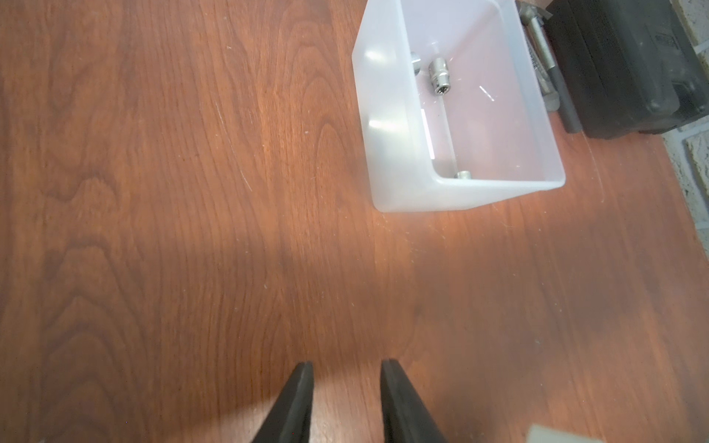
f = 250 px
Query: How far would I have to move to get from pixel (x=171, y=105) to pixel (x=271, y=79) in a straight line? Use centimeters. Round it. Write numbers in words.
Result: Seven centimetres
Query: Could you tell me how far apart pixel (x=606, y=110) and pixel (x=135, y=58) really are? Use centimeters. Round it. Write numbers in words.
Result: Forty-seven centimetres
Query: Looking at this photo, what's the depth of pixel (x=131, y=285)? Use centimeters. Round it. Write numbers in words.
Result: Twelve centimetres
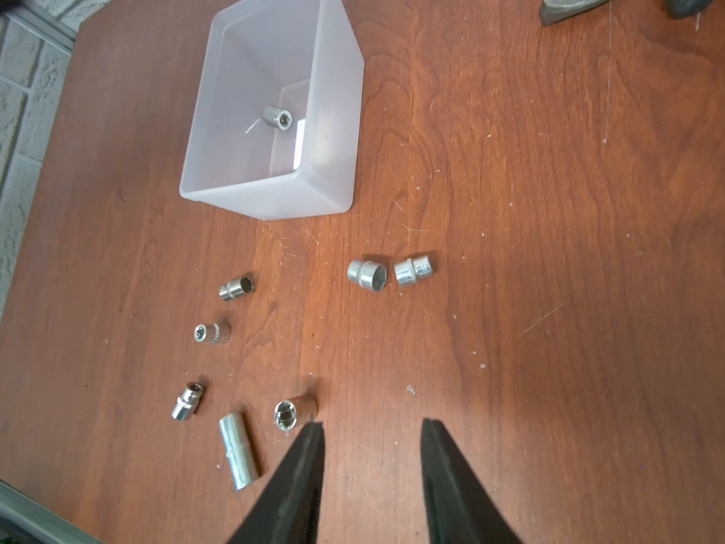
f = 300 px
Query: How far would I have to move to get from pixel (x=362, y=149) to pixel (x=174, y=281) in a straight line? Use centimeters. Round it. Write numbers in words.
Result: Twenty-four centimetres
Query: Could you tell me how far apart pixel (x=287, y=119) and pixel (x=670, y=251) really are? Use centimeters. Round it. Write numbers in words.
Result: Twenty-nine centimetres
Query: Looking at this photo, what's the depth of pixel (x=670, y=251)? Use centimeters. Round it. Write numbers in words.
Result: Fifteen centimetres
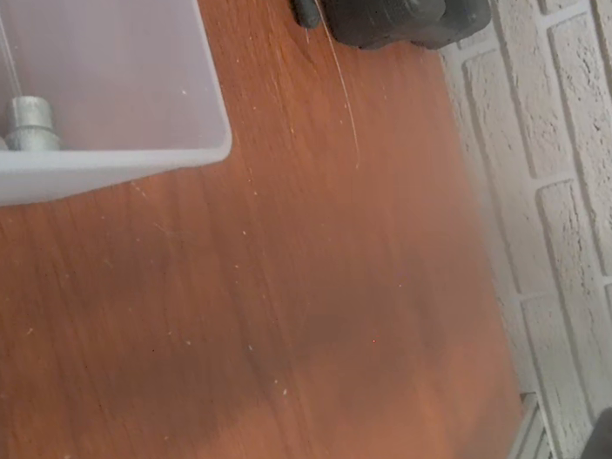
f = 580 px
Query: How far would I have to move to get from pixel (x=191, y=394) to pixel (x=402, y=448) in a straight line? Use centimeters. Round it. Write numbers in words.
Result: Nineteen centimetres
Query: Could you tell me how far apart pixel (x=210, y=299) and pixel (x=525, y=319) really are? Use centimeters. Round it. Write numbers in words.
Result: Fifty-two centimetres
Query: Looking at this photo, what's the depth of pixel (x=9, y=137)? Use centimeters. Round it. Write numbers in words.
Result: Nineteen centimetres
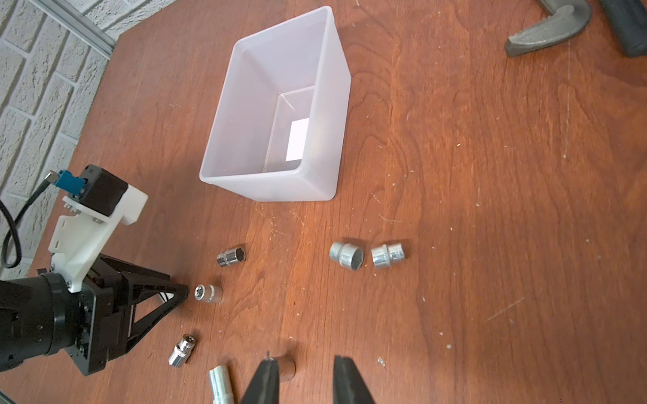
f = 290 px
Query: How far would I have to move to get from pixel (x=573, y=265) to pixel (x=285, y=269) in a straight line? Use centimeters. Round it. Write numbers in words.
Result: Twenty centimetres
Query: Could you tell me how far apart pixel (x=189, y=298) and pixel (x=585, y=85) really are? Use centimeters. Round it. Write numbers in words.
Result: Thirty-eight centimetres
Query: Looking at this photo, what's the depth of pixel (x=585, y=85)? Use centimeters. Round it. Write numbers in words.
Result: Twenty-one centimetres
